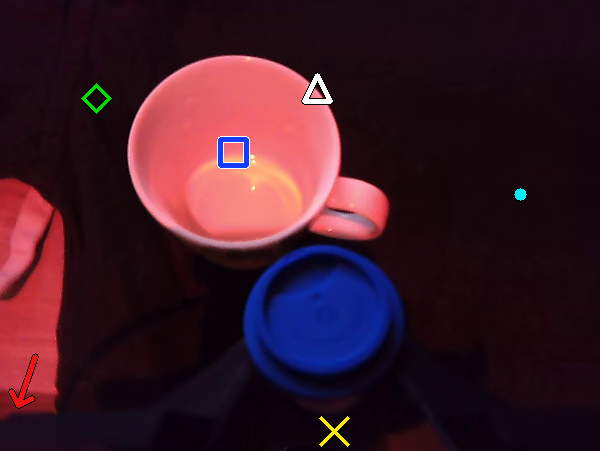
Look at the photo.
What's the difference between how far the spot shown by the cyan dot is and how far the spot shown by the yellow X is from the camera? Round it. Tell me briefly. Around 2 inches, I think.
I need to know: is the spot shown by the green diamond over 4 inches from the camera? yes
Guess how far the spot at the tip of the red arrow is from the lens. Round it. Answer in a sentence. It's 8 inches away.
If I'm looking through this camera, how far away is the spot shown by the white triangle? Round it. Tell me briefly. 11 inches, roughly.
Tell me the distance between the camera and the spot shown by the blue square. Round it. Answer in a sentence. The spot shown by the blue square sits about 9 inches away.
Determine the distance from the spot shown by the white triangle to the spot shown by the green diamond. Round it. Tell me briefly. Roughly 5 inches.
